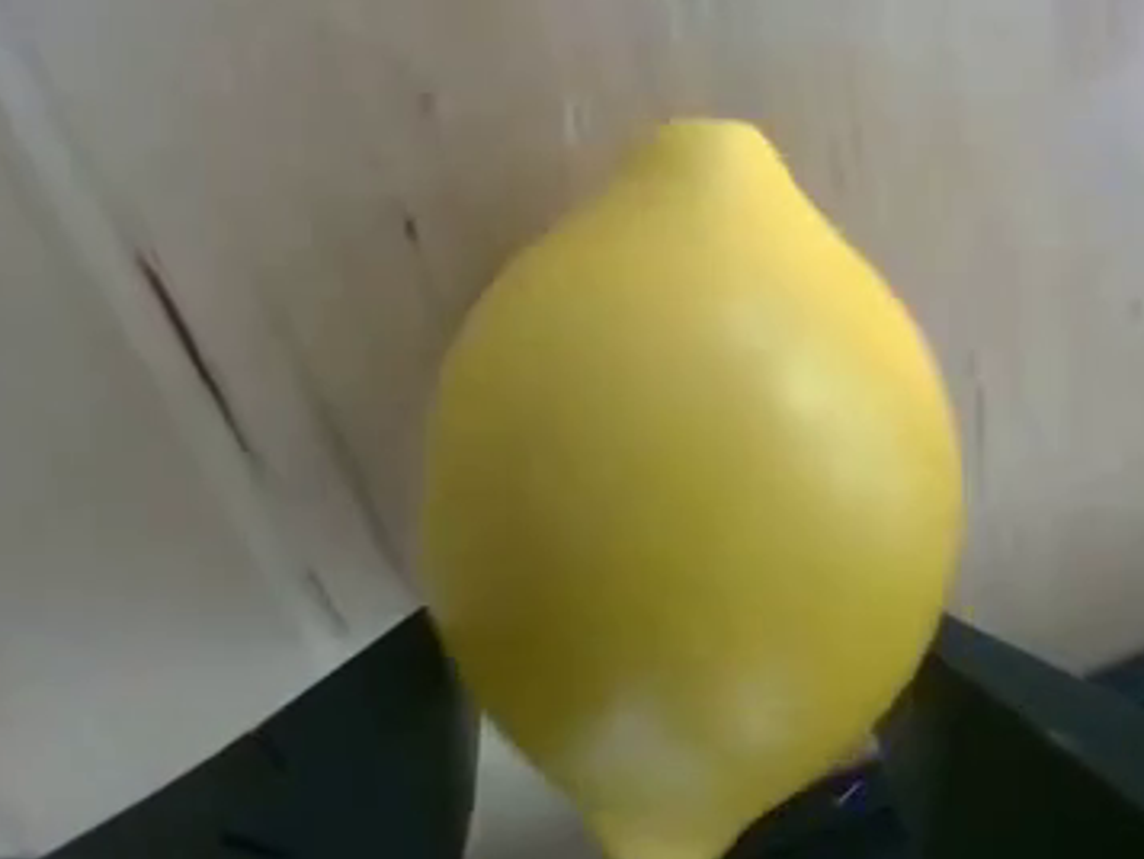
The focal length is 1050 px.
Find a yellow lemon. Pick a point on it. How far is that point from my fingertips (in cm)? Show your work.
Where the fingertips would meet: at (705, 637), depth ≈ 10.9 cm
Yellow lemon: at (687, 514), depth ≈ 7.3 cm
Forward = object depth − fingertip depth = 7.3 − 10.9 = -3.6 cm
Right of the fingertips ≈ -0.5 cm
Down from the fingertips ≈ -1.5 cm
Distance = √(forward² + right² + down²) = √((-3.6)² + (-0.5)² + (-1.5)²) = 3.9 cm
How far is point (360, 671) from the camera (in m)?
0.083
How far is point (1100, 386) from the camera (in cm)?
12.0
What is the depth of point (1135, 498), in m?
0.129
